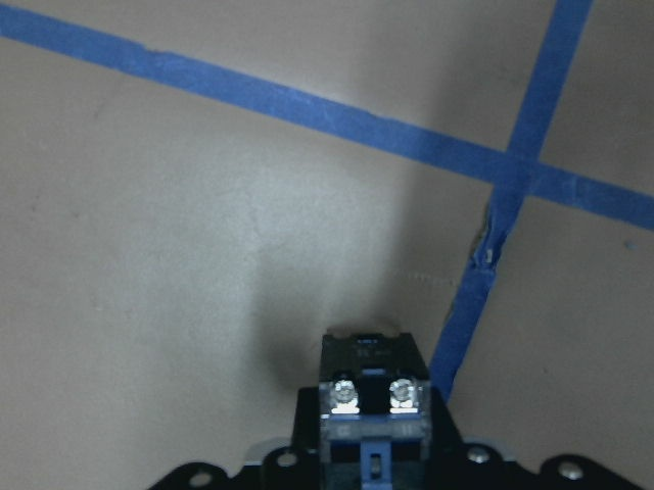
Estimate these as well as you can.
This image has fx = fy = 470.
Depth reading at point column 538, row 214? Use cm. 14.7
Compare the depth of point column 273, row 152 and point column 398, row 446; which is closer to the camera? point column 398, row 446
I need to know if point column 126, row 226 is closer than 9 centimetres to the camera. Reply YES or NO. NO
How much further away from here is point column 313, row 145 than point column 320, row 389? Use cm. 2.4
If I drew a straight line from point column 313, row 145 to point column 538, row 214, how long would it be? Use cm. 7.3
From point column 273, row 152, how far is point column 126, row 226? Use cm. 5.5
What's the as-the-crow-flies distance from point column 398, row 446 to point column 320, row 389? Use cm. 2.4
